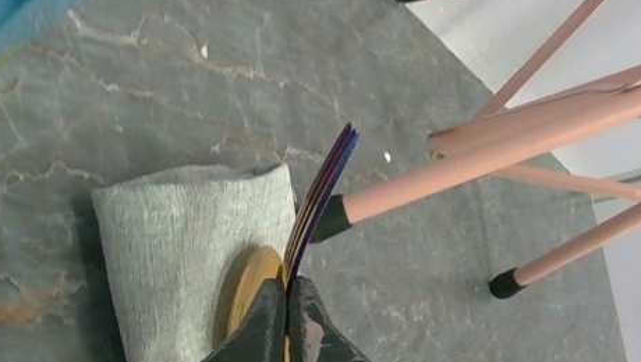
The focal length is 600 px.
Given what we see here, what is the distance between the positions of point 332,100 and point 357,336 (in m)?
0.133

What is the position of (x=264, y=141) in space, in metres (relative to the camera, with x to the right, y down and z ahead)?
(-0.027, -0.018, 0.286)

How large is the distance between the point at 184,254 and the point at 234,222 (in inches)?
0.88

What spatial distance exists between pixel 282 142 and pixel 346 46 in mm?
114

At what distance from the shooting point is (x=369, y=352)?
1.010ft

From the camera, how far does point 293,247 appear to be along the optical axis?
0.149 m

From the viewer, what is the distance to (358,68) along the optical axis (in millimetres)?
387

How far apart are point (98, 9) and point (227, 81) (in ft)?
0.224

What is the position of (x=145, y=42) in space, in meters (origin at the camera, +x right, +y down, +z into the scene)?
(-0.070, -0.055, 0.239)

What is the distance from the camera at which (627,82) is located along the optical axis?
260 millimetres

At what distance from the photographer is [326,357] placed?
0.306ft

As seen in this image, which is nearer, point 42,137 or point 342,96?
point 42,137

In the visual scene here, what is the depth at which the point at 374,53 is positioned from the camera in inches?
16.26

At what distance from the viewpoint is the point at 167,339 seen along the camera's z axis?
180 millimetres

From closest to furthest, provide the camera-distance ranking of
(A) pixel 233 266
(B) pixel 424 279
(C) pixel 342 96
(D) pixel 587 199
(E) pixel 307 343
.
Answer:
(E) pixel 307 343 < (A) pixel 233 266 < (C) pixel 342 96 < (B) pixel 424 279 < (D) pixel 587 199

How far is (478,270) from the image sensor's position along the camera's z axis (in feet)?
1.523

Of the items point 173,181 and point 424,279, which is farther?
point 424,279

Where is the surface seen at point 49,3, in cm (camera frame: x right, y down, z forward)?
(-6.7, -4.3, 14.7)

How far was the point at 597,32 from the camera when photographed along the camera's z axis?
1.933 ft

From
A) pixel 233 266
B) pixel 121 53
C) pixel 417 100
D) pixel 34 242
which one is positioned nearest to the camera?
pixel 34 242

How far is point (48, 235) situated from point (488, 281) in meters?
0.369

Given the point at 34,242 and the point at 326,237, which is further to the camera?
the point at 326,237

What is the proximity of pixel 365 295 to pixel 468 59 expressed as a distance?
1.101 ft
